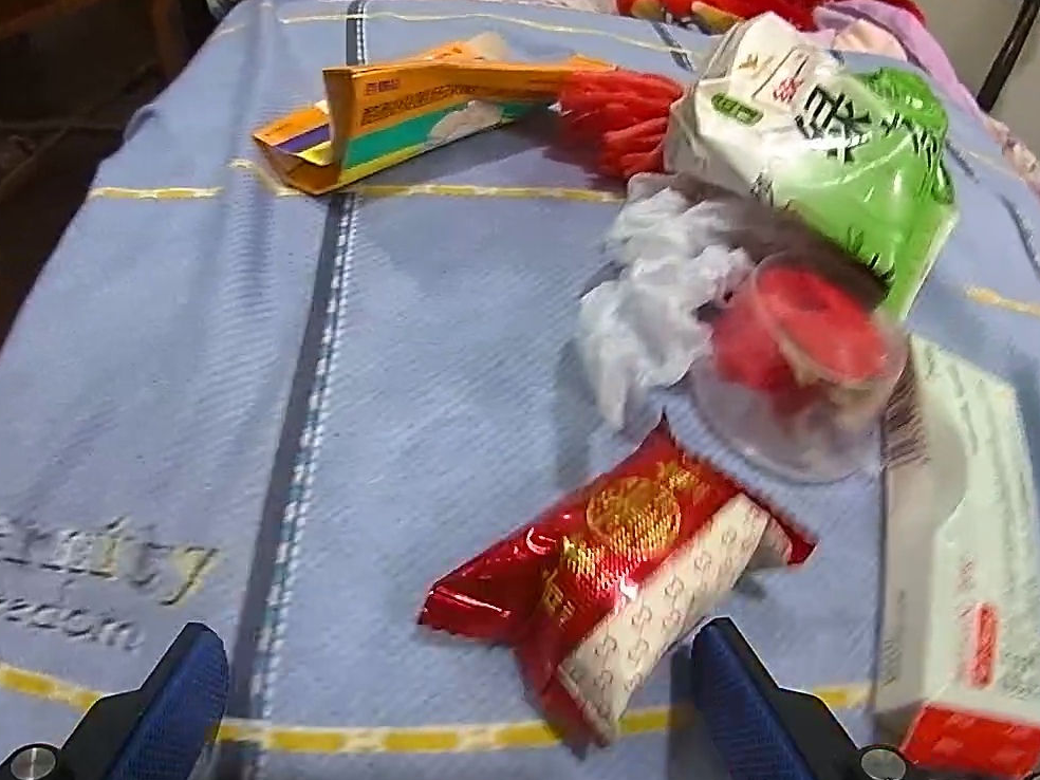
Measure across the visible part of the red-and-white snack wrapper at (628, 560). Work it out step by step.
Actual span ≈ 5.2 cm
Edge pixels: (519, 666), (720, 471)
Span in pixels = √((720 - 519)² + (666 - 471)²) = 280 px
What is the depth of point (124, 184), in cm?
19.1
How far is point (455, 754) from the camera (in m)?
0.11
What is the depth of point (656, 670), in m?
0.12
